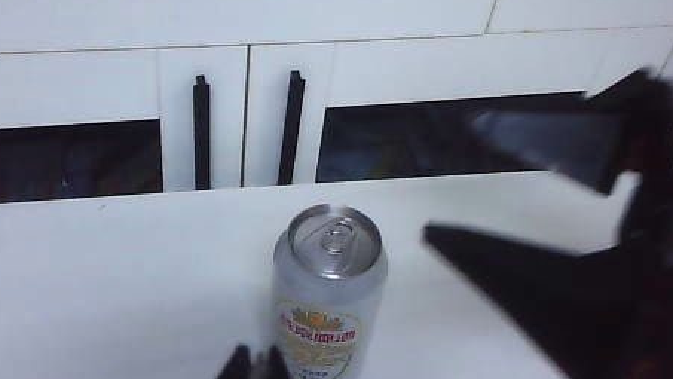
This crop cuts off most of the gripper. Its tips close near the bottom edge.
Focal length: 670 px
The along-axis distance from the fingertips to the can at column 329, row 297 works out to 20.1 cm.
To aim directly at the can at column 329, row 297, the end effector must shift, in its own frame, down.
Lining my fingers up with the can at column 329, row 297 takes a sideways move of 1.0 cm right.
